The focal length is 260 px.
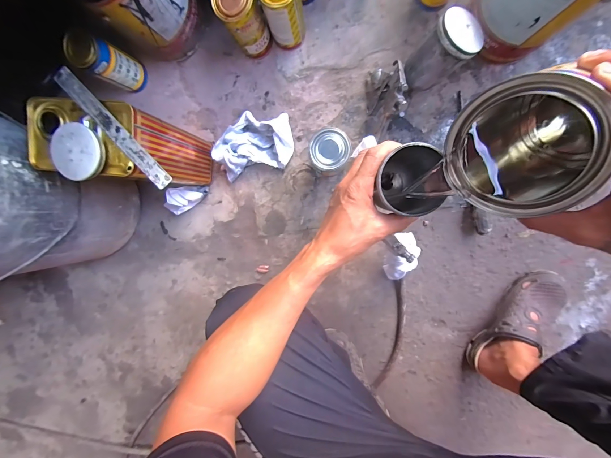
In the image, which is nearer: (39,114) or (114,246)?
(39,114)

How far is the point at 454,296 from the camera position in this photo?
1.974 ft

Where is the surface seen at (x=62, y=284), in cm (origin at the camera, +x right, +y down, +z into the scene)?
(-64.3, 14.8, 68.8)

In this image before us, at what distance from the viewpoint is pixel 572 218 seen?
21.0 cm

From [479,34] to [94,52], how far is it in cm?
69.6

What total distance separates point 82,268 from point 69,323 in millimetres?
169

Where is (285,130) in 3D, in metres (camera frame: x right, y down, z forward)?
(-0.044, -0.213, 0.563)

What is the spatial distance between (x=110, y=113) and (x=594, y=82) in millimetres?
512

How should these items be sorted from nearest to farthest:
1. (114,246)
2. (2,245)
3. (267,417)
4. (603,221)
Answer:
(603,221) → (267,417) → (2,245) → (114,246)

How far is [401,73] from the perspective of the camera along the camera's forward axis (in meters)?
0.467

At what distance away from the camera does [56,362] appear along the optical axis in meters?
0.730

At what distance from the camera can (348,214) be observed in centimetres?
29.9

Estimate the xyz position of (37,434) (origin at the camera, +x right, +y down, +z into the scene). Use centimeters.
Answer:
(-83.3, 63.8, 80.8)

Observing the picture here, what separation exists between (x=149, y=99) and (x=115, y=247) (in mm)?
361

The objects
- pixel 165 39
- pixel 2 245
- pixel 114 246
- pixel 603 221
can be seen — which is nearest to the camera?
pixel 603 221

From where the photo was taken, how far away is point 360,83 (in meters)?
0.559

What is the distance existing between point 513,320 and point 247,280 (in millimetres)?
596

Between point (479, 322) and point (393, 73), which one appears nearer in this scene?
point (393, 73)

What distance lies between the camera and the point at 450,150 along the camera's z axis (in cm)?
23.7

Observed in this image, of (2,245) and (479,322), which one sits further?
(479,322)

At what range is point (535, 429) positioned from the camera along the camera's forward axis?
65.8 centimetres

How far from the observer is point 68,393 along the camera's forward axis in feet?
2.474

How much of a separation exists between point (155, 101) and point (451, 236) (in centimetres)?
75.9
